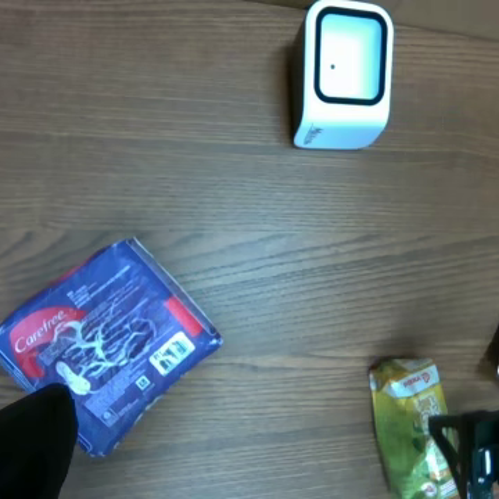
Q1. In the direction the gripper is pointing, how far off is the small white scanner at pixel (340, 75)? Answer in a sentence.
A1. The gripper's remaining advance to be level with the small white scanner at pixel (340, 75) is 38.1 cm.

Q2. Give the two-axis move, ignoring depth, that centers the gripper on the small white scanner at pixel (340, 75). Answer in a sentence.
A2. You point straight at the small white scanner at pixel (340, 75) after moving 3.3 cm right and 3.4 cm up.

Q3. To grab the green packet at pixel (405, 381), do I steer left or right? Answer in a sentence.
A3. In this image, the green packet at pixel (405, 381) sits on the gripper's right.

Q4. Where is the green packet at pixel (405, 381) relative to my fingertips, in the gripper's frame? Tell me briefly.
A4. You'd move 9.5 cm right, 22.8 cm down and 25.9 cm forward.

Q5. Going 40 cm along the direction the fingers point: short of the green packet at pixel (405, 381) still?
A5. No

